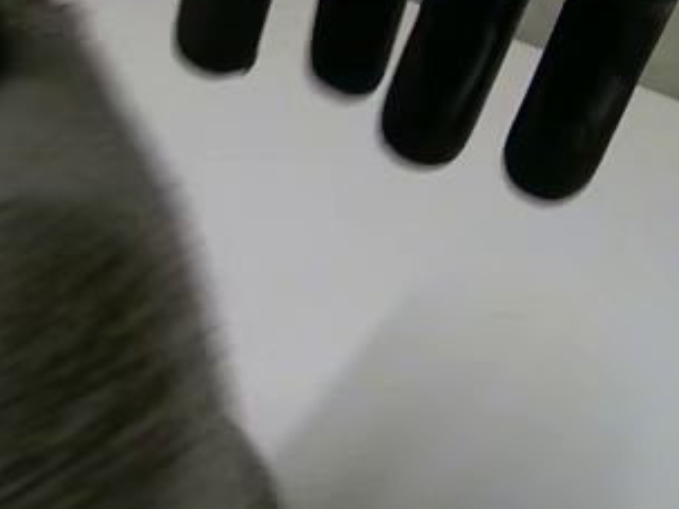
If I'm looking through this camera, how far away is the spot at pixel <619, 181>? A rough figure will do. Answer: Approximately 538 mm.
Could you tell me how far apart the spot at pixel <619, 181> and the spot at pixel <295, 175> really are? A rough figure will do. Answer: Approximately 198 mm.
Can you tell how far the spot at pixel <295, 175> is from the camera? A rough figure will do. Answer: Approximately 486 mm.
What's the camera depth reading for the spot at pixel <269, 114>? A rough figure will do. Answer: Approximately 523 mm.
From the camera, how far is the spot at pixel <173, 143>? A rough figure will do. Answer: Approximately 484 mm.
how far away is the spot at pixel <639, 277> from the camera in this shot
A rough figure will do. Answer: Approximately 474 mm.
